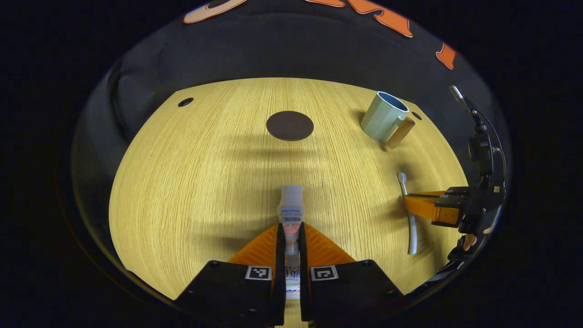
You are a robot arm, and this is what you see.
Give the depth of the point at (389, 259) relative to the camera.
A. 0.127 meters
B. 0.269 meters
A
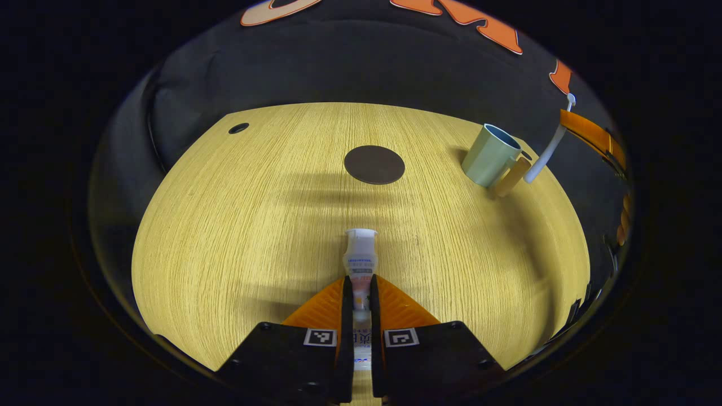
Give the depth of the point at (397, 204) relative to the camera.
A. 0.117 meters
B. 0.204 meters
B
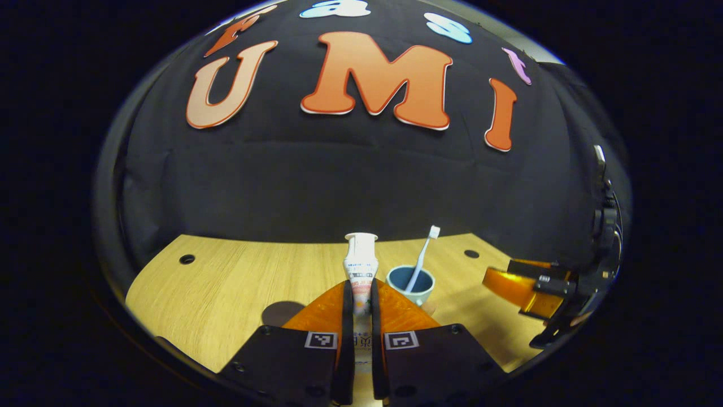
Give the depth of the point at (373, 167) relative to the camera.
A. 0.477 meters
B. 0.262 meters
A
